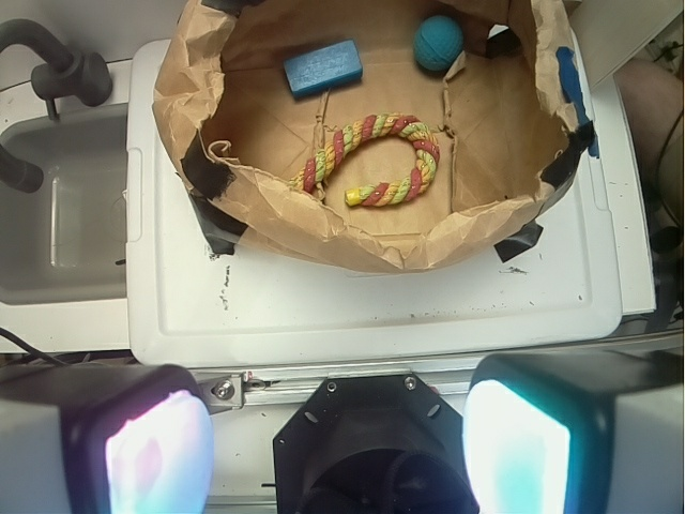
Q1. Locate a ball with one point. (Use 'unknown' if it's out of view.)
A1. (438, 43)

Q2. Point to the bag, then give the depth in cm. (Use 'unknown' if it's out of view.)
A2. (322, 230), 16.5 cm

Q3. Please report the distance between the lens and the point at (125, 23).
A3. 28.1 cm.

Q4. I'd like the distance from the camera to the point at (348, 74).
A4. 27.7 cm.

